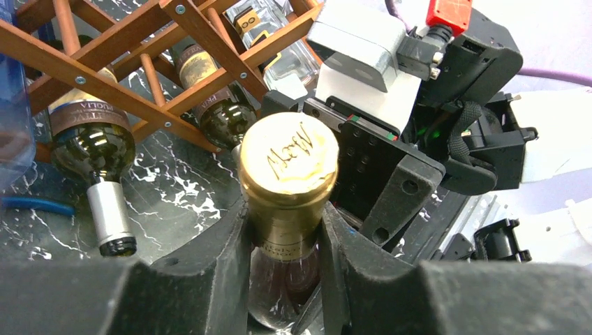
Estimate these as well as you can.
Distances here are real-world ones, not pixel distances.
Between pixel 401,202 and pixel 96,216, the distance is 10 inches.
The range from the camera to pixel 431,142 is 9 inches.
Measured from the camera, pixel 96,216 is 10 inches away.
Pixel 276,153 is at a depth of 4 inches.
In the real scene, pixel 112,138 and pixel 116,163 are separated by 1 inch, point to point.
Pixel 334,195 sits 9 inches from the camera.
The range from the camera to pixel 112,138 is 12 inches.
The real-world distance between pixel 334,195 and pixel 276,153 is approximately 5 inches.
